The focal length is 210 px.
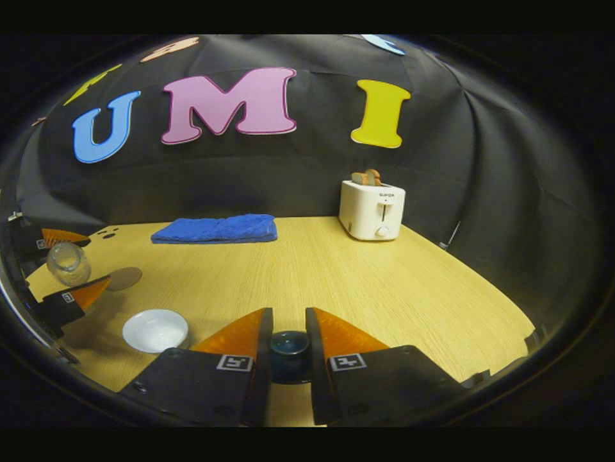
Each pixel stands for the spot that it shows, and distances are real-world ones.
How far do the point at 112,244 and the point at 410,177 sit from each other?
1038 millimetres

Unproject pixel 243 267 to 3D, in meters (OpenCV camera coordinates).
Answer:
(-0.126, 0.082, 0.383)

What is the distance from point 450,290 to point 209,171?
2.285 ft

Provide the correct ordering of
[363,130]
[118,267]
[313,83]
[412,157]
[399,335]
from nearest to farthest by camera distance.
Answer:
1. [399,335]
2. [118,267]
3. [313,83]
4. [363,130]
5. [412,157]

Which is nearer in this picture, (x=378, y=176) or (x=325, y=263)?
(x=325, y=263)

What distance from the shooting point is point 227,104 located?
17.75 inches

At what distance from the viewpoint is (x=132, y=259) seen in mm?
364

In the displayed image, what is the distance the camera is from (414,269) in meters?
0.381

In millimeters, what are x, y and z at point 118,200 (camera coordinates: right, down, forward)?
(-675, -134, 495)

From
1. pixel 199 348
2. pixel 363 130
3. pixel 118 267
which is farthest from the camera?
pixel 363 130

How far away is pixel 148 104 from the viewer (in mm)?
366

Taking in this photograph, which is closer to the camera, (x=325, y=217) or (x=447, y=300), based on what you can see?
(x=447, y=300)

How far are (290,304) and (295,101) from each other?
584 mm

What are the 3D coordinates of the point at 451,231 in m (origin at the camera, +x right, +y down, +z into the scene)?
(0.684, -0.004, 0.793)

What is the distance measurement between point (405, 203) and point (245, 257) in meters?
0.602

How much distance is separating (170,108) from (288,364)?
2.342 feet

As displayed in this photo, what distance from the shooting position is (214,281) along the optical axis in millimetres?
331

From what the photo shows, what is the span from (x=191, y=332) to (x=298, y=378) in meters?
0.196

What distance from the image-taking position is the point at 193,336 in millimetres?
199

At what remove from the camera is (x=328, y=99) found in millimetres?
493

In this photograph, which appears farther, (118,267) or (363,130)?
(363,130)

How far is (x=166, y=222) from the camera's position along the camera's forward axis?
0.605m

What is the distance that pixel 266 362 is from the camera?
7.1 centimetres
